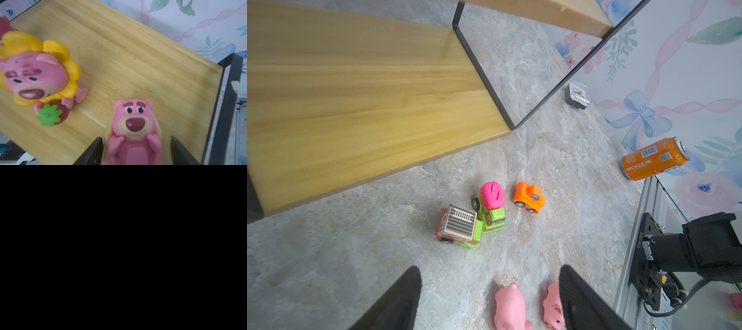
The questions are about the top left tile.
1. Checking: how far is the glossy moulded pink bear at 134,119 from my camera right now? Roughly is fine. Answer in a sentence.
The glossy moulded pink bear at 134,119 has a depth from the camera of 3 inches.
2. Determine the lateral and vertical displacement of the end effector required to align it with the glossy moulded pink bear at 134,119 in the gripper frame. Roughly is fine. Answer in a sentence.
The in-plane displacement between the gripper axis and the glossy moulded pink bear at 134,119 amounts to 0 inches to the left and 1 inch up.
